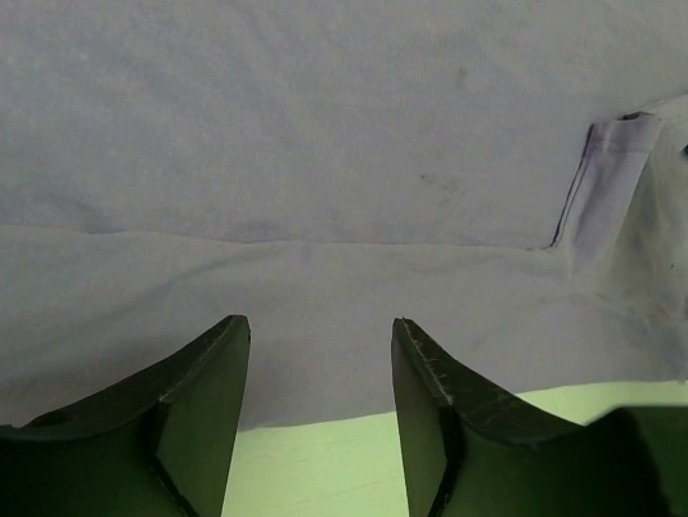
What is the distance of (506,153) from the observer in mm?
292

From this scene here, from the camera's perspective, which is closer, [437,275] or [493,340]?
[437,275]

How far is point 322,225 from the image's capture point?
9.08 inches

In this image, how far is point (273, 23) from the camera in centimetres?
20.9

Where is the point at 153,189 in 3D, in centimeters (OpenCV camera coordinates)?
(-7.2, -2.6, 18.9)

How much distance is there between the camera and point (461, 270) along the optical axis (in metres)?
0.282

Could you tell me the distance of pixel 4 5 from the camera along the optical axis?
159 mm

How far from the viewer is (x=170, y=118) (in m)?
0.190

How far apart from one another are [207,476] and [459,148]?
0.217 meters

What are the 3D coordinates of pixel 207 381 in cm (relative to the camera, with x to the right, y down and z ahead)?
(-2.9, 2.6, 10.5)

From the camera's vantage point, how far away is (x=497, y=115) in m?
0.285

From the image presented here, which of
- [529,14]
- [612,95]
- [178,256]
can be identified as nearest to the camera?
[178,256]

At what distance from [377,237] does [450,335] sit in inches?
3.01

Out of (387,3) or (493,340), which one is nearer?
(387,3)

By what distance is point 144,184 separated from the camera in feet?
0.614

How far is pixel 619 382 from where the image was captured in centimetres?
38.9

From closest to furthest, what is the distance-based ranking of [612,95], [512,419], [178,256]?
[512,419] < [178,256] < [612,95]

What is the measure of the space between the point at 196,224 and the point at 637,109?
0.326m

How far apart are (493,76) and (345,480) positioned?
0.229 metres

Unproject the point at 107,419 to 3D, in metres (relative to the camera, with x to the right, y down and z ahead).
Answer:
(-0.035, 0.024, 0.073)

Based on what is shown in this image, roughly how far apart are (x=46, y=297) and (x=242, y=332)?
0.080 metres

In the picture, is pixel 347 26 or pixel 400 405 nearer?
pixel 400 405

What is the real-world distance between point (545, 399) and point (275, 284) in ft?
0.723
